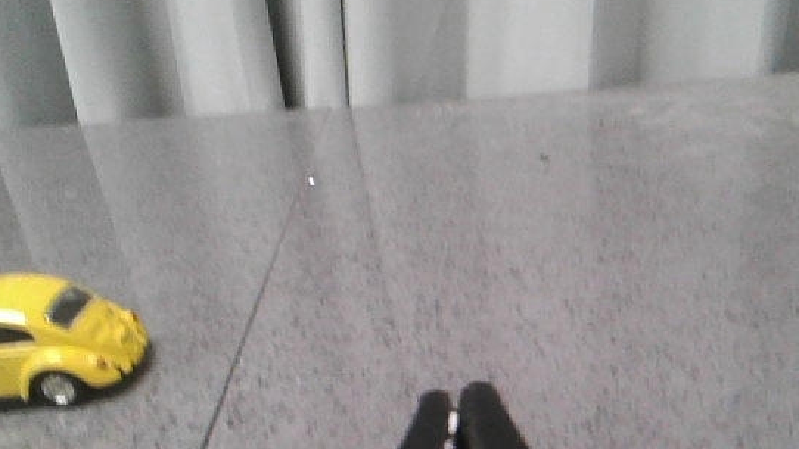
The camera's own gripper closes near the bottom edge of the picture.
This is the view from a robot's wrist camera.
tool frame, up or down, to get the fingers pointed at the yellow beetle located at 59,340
down
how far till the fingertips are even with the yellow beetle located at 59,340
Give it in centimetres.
13.9
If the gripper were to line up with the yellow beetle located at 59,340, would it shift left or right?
left
